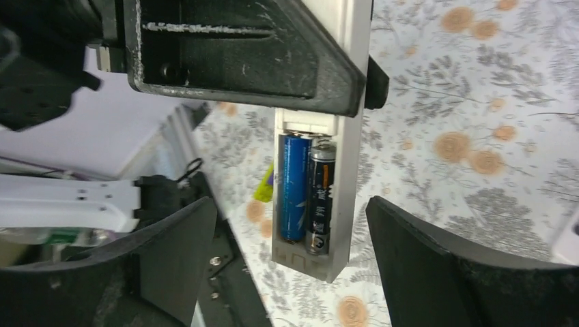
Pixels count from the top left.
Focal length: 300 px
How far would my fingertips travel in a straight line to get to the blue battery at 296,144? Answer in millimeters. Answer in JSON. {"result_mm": 46}
